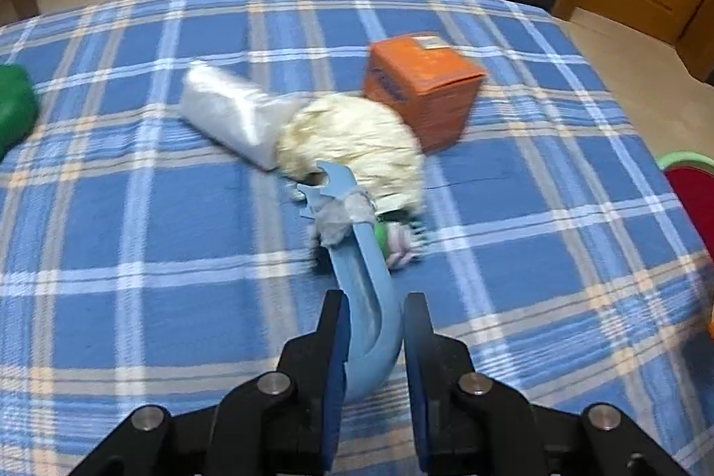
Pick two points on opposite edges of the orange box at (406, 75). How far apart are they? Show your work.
Actual span ≈ 6.3 cm
Edges: (370, 48), (467, 120)
Span in the image = √((467 − 370)² + (120 − 48)²) = 121 px
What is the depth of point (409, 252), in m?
0.18
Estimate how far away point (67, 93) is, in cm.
21.7
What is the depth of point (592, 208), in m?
0.23
